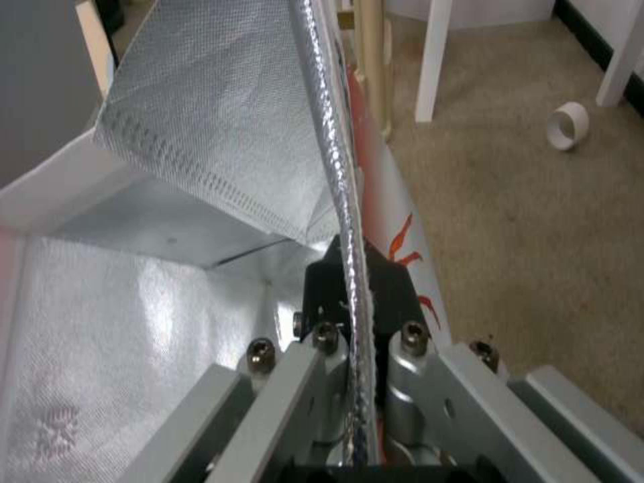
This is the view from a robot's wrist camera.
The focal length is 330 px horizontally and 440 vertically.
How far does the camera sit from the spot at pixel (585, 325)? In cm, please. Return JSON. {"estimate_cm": 59.6}
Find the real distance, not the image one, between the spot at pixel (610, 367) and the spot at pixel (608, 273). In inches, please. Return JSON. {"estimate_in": 6.4}
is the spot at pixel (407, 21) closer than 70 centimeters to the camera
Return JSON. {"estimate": false}
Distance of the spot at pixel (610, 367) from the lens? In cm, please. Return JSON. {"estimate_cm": 55.7}
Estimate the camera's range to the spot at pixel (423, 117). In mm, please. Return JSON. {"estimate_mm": 945}
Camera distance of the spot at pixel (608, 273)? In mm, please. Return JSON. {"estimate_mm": 645}
